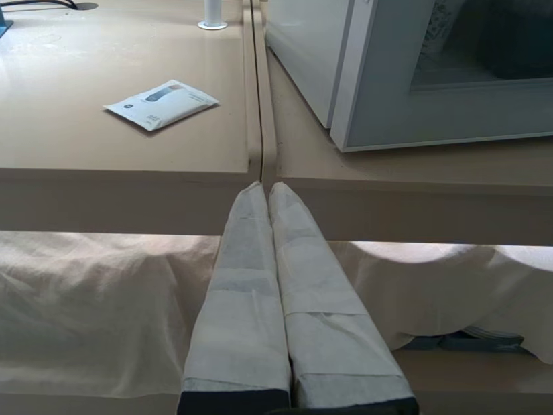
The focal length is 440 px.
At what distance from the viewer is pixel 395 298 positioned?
0.791 metres

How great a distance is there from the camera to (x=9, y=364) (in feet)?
2.501

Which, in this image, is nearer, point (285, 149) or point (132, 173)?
point (132, 173)

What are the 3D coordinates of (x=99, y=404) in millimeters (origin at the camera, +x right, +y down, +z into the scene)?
(-336, 374, 784)

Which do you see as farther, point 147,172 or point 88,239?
point 88,239

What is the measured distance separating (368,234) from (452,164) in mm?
123

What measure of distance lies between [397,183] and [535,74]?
250mm

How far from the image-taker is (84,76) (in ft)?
2.077

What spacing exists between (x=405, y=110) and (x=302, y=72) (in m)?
0.168

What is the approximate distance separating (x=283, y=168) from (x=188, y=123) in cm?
14.3

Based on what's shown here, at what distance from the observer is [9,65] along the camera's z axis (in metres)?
0.646

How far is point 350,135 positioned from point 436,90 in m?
0.099

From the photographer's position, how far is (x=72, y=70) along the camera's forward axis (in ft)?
2.125

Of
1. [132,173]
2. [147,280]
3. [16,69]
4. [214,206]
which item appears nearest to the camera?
[132,173]

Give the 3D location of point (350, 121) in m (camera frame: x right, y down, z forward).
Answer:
(0.076, -0.092, 0.483)

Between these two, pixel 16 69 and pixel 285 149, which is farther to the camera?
pixel 16 69

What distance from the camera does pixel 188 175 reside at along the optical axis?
470 mm

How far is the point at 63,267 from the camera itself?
737mm

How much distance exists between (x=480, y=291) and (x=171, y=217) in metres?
0.575

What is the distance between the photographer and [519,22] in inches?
21.68

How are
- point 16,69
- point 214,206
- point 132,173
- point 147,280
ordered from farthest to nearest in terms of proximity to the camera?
point 147,280
point 16,69
point 214,206
point 132,173

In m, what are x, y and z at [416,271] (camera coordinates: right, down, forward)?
(0.233, 0.110, 0.768)

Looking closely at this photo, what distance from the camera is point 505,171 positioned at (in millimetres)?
527
